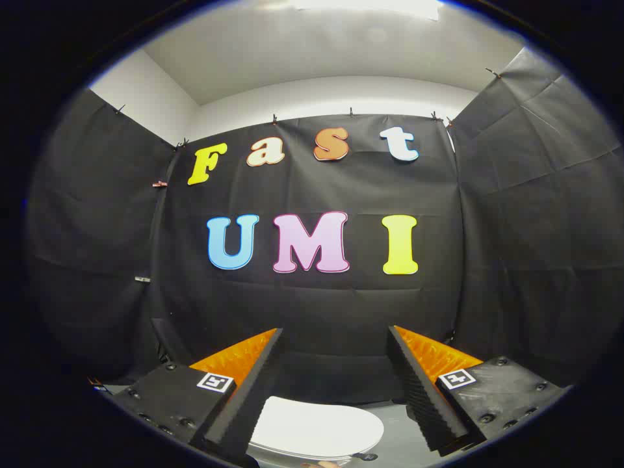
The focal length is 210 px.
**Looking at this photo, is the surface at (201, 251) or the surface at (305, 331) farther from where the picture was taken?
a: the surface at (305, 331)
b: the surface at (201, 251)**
b

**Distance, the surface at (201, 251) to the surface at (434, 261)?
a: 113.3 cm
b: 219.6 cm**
a

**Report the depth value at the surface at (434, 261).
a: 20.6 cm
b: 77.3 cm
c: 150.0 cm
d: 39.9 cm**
b

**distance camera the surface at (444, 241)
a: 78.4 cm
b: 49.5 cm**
a

